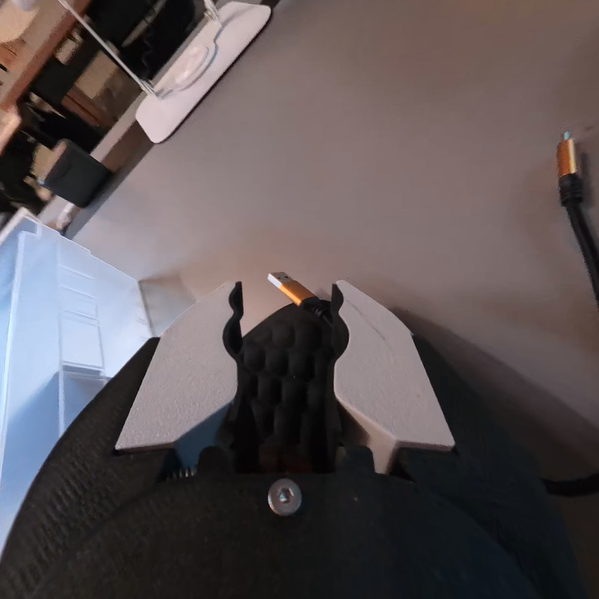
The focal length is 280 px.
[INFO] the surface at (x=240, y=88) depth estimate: 13in.
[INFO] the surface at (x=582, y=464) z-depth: 4in.
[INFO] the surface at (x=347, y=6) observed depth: 11in.
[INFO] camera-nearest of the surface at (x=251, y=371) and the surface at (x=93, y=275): The surface at (x=251, y=371).
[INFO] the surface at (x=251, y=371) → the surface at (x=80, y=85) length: 191in.
